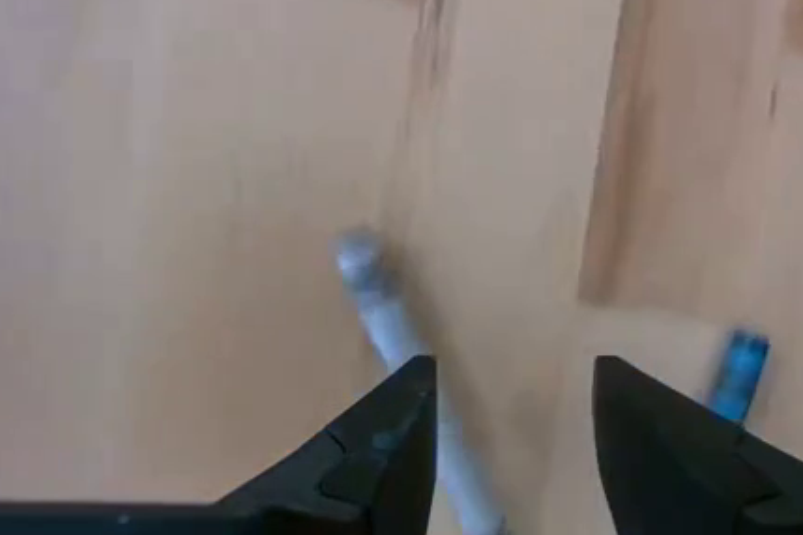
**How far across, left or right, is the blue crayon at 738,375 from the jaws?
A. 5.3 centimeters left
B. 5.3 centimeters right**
B. 5.3 centimeters right

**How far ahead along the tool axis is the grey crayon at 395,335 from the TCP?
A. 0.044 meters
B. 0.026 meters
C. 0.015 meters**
C. 0.015 meters

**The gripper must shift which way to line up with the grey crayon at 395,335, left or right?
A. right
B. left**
B. left

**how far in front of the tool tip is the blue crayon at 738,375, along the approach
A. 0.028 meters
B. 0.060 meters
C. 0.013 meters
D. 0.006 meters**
A. 0.028 meters

